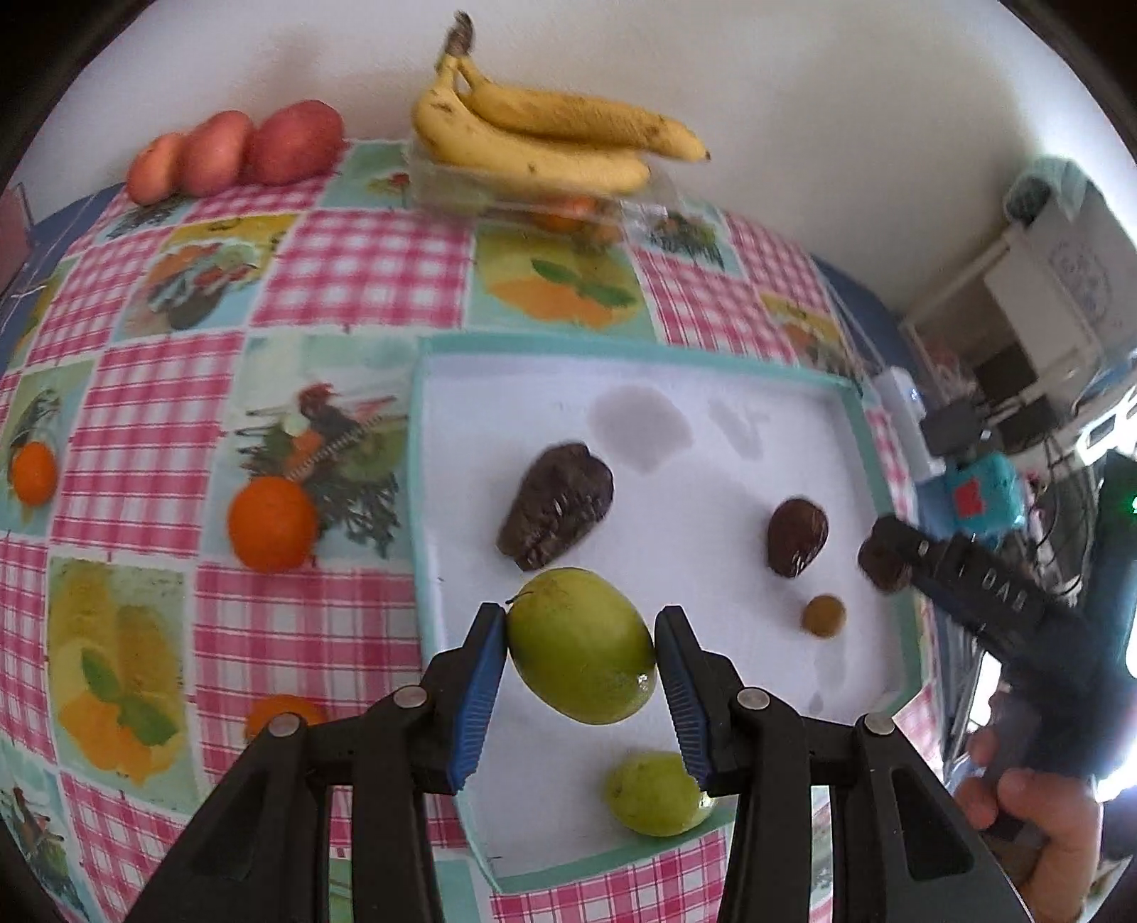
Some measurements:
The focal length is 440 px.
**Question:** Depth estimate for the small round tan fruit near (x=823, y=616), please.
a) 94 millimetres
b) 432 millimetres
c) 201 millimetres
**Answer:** c

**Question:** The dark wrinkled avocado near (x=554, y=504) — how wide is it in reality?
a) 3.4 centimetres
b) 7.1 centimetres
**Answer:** a

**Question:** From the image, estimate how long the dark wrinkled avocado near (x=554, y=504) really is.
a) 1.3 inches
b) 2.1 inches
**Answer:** b

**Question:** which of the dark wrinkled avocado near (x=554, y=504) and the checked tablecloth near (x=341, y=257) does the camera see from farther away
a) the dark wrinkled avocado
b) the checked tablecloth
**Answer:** b

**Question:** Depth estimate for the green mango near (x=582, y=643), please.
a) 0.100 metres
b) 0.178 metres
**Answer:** a

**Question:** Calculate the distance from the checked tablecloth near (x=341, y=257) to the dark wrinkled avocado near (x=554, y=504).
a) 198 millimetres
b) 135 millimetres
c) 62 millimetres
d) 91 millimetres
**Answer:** a

